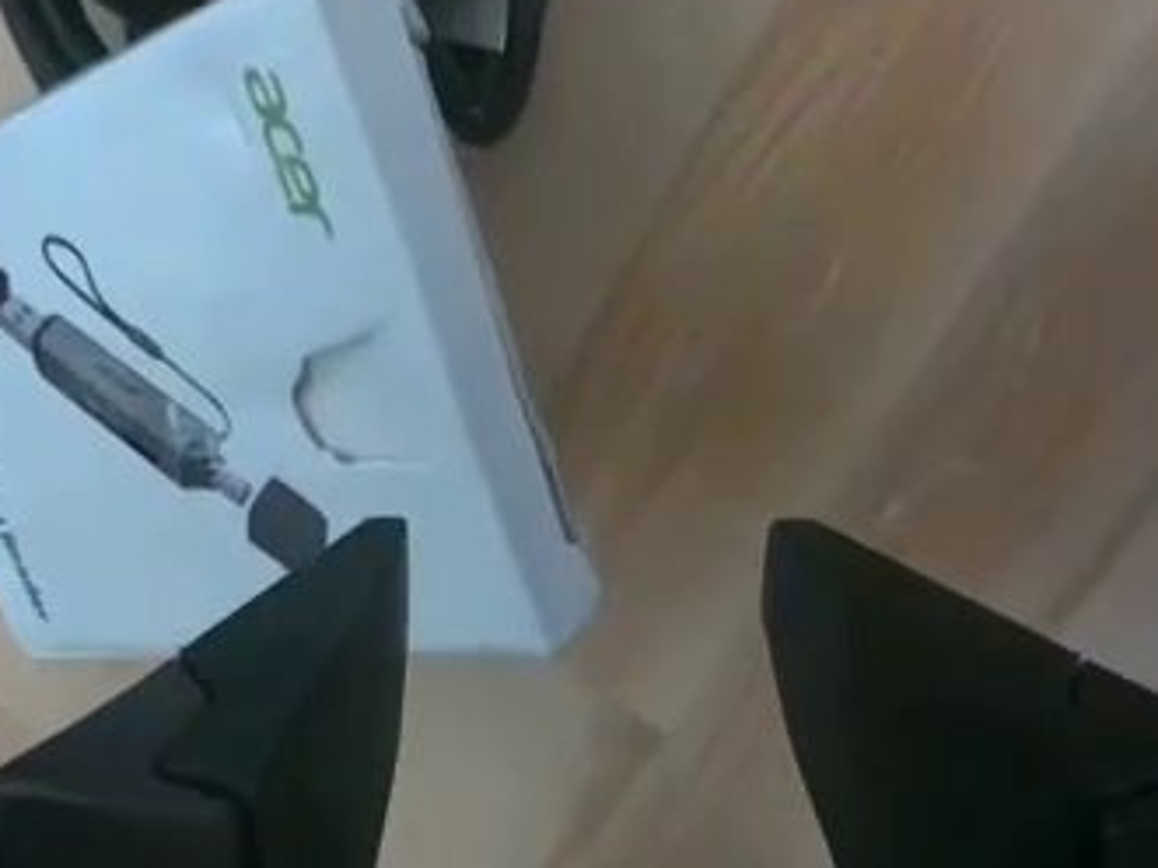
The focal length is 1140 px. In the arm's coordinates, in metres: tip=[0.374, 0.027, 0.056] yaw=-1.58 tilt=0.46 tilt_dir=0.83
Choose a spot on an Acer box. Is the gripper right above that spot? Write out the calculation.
Acer box: at (239, 323)
Where the gripper would land: (705, 463)
Error right in the picture ≈ -0.050 m
Error up in the picture ≈ 0.022 m
Picture right, in the arm's axes = (cos(yaw), sin(yaw)) = (cos(-1.58), sin(-1.58)) = (-0.009, -1.000)
Picture up, in the arm's axes = (-sin(yaw), cos(yaw)) = (1.000, -0.009)
Move = error right × picture right + error up × picture up = -0.050 × (-0.009, -1.000) + 0.022 × (1.000, -0.009) = (0.022, 0.050) m
Goal = tip + move = (0.374, 0.027) + (0.022, 0.050) = (0.396, 0.077) m
Length of the move = √(0.022² + 0.050²) = 0.055 m
Lined up (within 0.02 m)? 0.055 ≥ 0.02, so no
